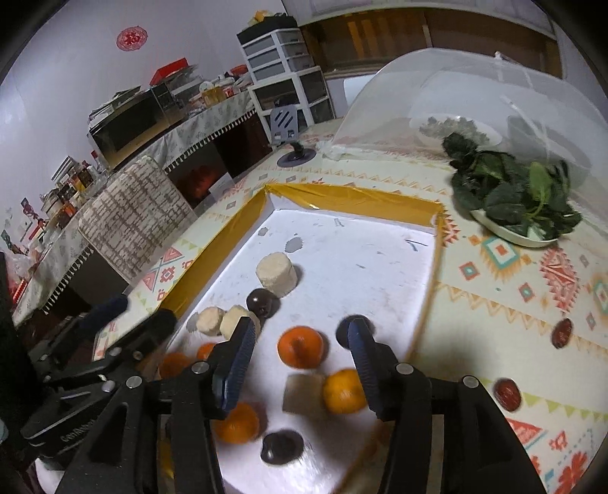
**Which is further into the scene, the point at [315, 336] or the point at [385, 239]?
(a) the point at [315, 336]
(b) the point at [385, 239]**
b

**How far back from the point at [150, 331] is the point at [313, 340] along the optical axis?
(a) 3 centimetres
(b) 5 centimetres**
b

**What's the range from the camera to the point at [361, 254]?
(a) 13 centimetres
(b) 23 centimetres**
b

